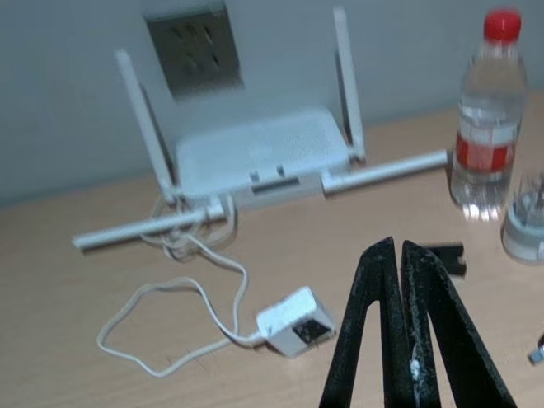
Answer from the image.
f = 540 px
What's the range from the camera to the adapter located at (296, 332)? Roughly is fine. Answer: About 487 mm
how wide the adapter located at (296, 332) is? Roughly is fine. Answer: About 61 mm
